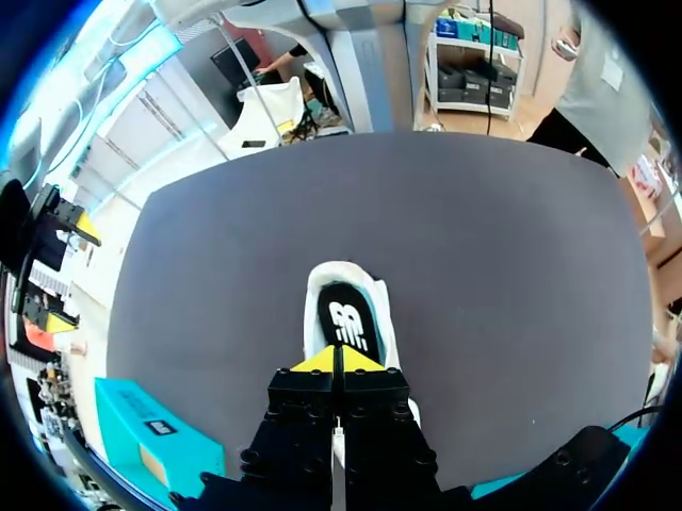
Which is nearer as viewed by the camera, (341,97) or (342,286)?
(342,286)

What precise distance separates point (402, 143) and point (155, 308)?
677mm

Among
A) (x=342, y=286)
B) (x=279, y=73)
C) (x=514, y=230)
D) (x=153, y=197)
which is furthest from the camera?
(x=279, y=73)

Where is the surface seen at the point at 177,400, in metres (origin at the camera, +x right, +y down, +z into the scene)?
(-0.332, 0.287, 0.305)

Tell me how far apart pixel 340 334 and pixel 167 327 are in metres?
0.411

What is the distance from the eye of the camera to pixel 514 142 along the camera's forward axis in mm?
338

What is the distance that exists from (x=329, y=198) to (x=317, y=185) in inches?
1.75

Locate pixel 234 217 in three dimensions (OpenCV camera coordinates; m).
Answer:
(-0.217, -0.090, 0.430)

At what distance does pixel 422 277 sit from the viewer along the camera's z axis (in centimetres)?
29.5

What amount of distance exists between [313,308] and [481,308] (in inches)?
8.68

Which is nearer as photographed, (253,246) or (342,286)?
(342,286)

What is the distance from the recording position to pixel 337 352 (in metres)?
0.098

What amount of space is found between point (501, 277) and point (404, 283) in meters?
0.148

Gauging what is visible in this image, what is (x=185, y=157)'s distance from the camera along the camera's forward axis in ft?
7.675

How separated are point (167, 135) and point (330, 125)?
2.974 m

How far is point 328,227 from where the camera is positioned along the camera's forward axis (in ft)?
1.188

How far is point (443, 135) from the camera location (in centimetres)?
38.3

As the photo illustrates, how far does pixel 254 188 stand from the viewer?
0.447 metres

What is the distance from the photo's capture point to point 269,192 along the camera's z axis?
1.414 feet

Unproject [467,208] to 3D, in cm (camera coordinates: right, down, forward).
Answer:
(20.6, -8.5, 31.5)

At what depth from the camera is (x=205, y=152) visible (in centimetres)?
218.4

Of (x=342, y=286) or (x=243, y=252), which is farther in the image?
(x=243, y=252)

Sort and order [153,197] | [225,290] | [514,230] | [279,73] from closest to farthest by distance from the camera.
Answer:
[514,230] → [225,290] → [153,197] → [279,73]
